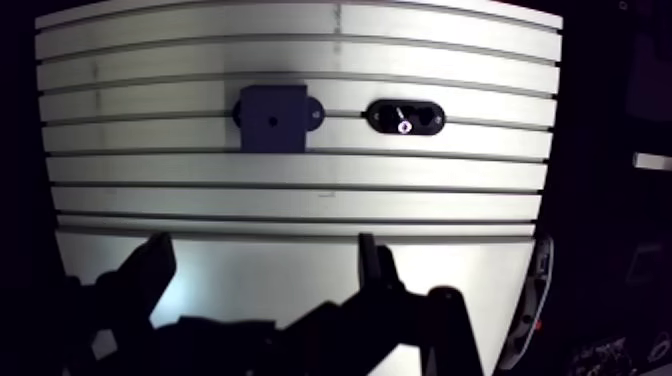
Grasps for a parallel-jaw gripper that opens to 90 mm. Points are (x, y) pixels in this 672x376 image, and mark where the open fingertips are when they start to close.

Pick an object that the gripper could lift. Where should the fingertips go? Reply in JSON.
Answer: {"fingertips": [[401, 95], [413, 140]]}

